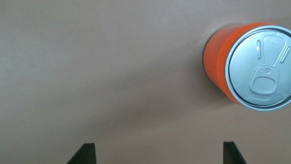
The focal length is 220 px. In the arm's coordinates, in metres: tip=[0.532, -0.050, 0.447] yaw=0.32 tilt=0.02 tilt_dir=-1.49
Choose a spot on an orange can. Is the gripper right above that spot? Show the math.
Orange can: at (257, 68)
Going straight down, the gripper lands at: (169, 66)
Offset right in the picture ≈ 0.171 m
Offset up in the picture ≈ 0.020 m
Picture right, in the arm's axes = (cos(yaw), sin(yaw)) = (cos(0.32), sin(0.32)) = (0.949, 0.315)
Picture up, in the arm's axes = (-sin(yaw), cos(yaw)) = (-0.315, 0.949)
Move = offset right × picture right + offset up × picture up = 0.171 × (0.949, 0.315) + 0.020 × (-0.315, 0.949) = (0.156, 0.073) m
Target = tip + move = (0.532, -0.050) + (0.156, 0.073) = (0.688, 0.023) m
Distance to move = √(0.156² + 0.073²) = 0.172 m
Lined up (within 0.02 m)? 0.172 ≥ 0.02, so no
